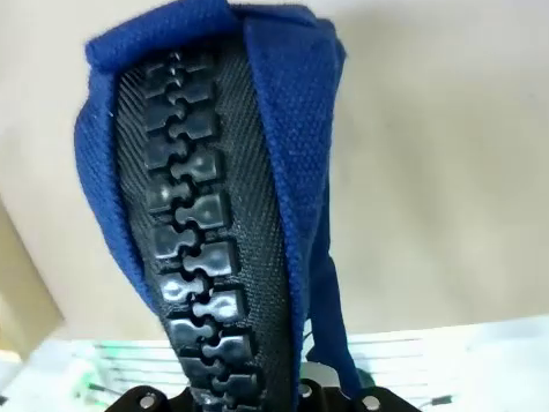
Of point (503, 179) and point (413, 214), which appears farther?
point (413, 214)

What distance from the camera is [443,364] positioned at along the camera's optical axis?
507mm

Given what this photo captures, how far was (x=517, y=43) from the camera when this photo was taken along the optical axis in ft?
0.739

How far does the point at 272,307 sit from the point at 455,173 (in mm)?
245

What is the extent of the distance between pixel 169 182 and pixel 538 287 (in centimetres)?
32.5

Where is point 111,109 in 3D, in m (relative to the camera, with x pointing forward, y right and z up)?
(0.069, -0.028, 0.017)

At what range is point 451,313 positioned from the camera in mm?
321

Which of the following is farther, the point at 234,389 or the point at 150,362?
the point at 150,362

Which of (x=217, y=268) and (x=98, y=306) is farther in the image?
(x=98, y=306)

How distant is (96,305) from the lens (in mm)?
442

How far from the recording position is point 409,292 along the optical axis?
12.77 inches

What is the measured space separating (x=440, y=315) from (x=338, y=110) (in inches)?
7.36

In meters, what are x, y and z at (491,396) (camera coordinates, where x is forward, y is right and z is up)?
(0.388, 0.243, -0.203)

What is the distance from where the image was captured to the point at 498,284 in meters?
0.297

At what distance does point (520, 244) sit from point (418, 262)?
82 millimetres

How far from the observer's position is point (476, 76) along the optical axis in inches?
9.58

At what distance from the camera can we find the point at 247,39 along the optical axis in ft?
0.224
